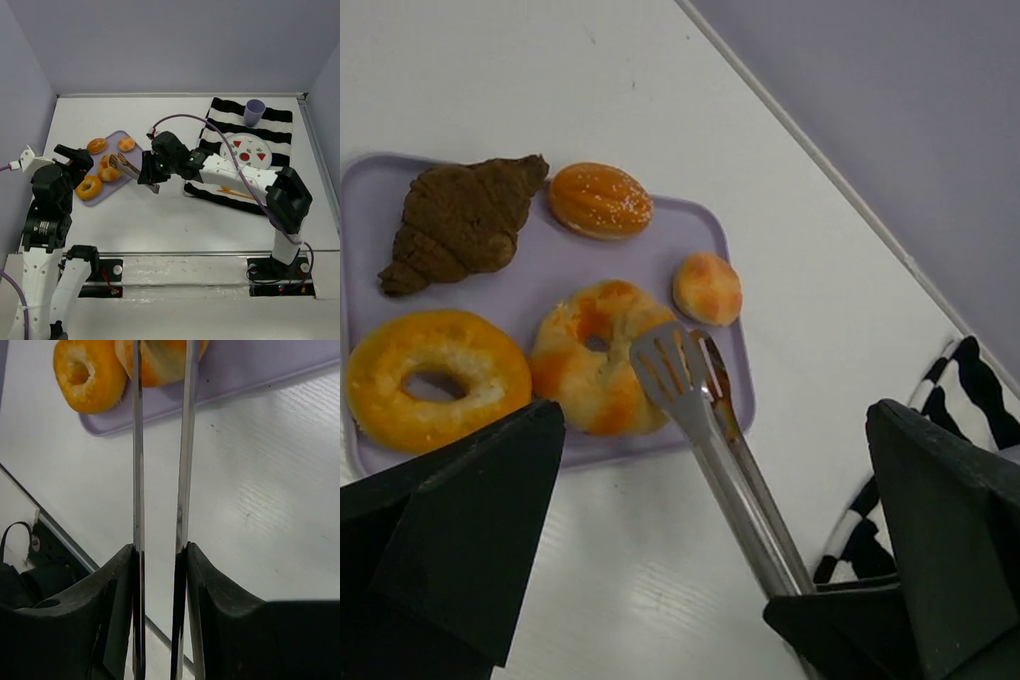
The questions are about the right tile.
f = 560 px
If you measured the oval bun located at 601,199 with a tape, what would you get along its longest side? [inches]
It measures roughly 3.1 inches.

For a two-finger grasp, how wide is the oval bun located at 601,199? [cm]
5.5 centimeters

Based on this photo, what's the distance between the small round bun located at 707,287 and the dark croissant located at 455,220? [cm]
approx 19.7 centimeters

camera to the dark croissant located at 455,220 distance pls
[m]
I'd estimate 0.333 meters.

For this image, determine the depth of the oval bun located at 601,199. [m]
0.404 meters from the camera.

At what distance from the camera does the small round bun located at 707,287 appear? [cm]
Around 46.2 centimeters.

